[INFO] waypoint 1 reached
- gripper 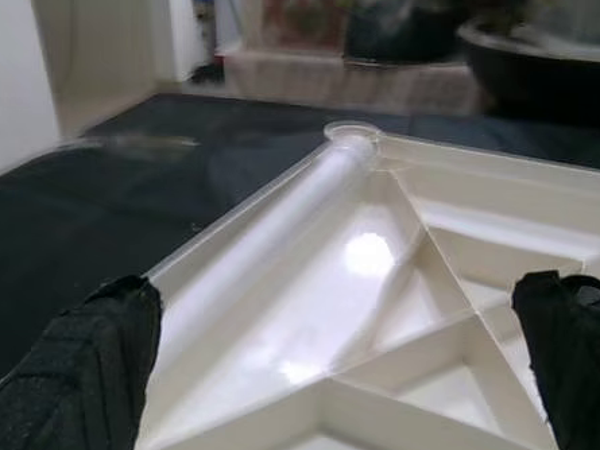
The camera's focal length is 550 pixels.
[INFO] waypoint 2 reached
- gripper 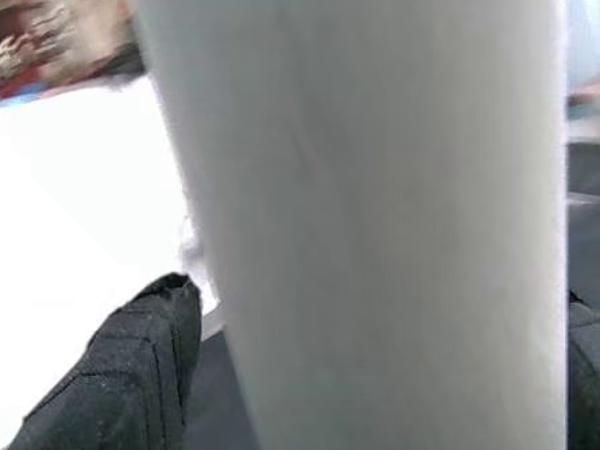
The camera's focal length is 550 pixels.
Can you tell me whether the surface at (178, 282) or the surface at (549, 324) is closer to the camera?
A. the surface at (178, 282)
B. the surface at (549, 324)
B

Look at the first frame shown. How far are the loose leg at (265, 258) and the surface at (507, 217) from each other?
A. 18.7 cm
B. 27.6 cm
A

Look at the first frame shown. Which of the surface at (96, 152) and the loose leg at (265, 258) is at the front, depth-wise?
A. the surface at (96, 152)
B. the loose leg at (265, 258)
B

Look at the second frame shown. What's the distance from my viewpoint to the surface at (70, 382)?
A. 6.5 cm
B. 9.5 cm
A

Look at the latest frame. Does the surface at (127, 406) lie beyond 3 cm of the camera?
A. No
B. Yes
B

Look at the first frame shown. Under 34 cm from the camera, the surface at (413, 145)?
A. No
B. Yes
A

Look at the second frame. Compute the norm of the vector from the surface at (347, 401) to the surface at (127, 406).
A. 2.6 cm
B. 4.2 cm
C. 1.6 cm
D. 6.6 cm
A

